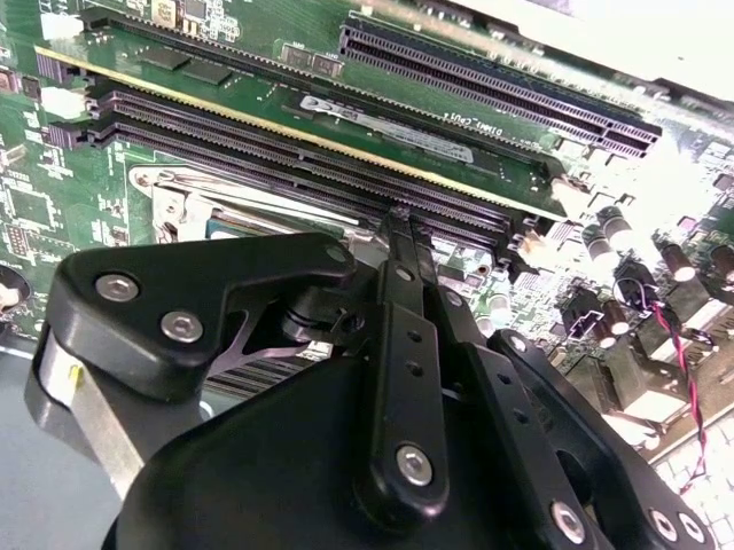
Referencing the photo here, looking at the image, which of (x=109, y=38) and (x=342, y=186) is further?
(x=342, y=186)

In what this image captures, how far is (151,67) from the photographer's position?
0.11 m

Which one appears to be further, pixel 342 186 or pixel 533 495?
pixel 342 186

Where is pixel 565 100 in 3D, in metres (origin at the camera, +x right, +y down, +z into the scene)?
(0.053, -0.045, 0.119)

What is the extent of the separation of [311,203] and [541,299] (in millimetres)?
94

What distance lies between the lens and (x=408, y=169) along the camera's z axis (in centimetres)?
11.1

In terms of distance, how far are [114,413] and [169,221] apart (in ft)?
0.37

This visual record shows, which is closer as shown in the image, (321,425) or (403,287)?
(321,425)

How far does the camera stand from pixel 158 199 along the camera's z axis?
0.16m

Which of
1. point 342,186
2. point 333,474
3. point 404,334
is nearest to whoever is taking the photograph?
point 333,474

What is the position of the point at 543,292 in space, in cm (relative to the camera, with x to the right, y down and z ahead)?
(6.7, 0.8, 17.2)

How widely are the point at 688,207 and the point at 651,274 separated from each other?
27 mm

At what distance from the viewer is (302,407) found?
7.1 cm

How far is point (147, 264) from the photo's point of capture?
0.08m

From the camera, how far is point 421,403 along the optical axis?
7.3 cm

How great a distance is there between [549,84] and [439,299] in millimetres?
66

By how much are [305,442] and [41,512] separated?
0.18 meters

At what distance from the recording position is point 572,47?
0.187ft

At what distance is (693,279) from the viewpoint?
0.506ft

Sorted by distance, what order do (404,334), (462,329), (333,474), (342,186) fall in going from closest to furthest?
1. (333,474)
2. (404,334)
3. (462,329)
4. (342,186)

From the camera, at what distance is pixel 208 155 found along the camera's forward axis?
0.481 ft

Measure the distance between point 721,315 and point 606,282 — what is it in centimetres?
3.6

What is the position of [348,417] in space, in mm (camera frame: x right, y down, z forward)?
(-3, 23, 73)
